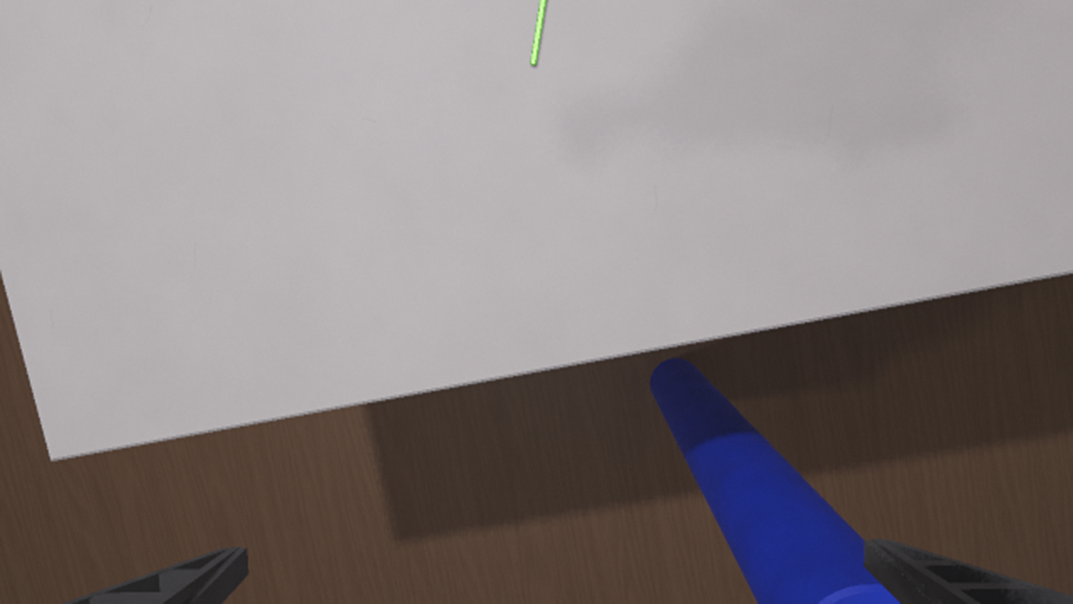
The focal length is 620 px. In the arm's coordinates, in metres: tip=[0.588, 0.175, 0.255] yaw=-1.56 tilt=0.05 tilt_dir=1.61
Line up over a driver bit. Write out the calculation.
Driver bit: pixel (537, 32)
Where the gripper would land: (571, 334)
Error right in the image ≈ -0.016 m
Error up in the image ≈ 0.176 m
Image right, in the arm's axes = (cos(yaw), sin(yaw)) = (cos(-1.56), sin(-1.56)) = (0.011, -1.000)
Image up, in the arm's axes = (-sin(yaw), cos(yaw)) = (1.000, 0.011)
Move = error right * image right + error up * image up = -0.016 * (0.011, -1.000) + 0.176 * (1.000, 0.011) = (0.176, 0.018) m
Target = tip + move = (0.588, 0.175) + (0.176, 0.018) = (0.764, 0.193) m
Length of the move = sqrt(0.176^2 + 0.018^2) = 0.177 m
Already lined up (within 0.02 m)? 0.177 >= 0.02, so no
